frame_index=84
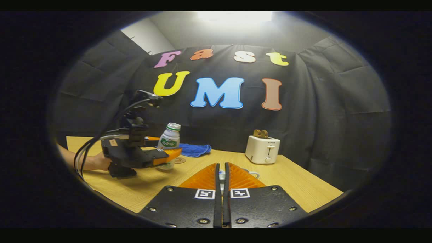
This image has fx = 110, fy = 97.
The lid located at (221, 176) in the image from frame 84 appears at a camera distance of 10.1 cm.
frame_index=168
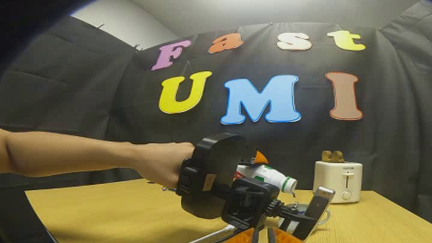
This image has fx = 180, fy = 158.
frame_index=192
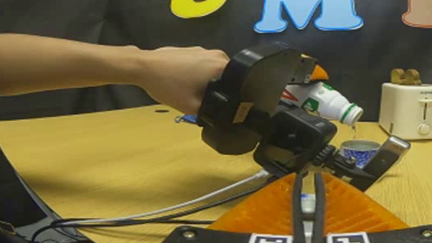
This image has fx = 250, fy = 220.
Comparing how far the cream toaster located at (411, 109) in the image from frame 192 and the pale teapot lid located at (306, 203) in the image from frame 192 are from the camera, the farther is the cream toaster.
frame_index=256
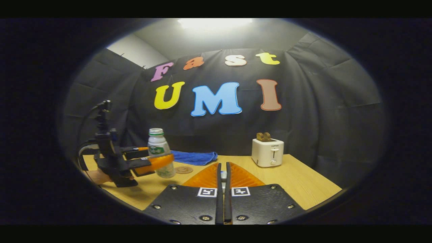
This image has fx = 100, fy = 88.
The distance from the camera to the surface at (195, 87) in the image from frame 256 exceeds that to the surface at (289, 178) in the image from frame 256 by 43.9 cm.
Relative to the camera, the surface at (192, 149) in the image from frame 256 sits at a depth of 72.3 cm.
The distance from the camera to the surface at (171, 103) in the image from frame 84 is 76.2 cm.
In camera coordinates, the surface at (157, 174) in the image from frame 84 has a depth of 26.9 cm.
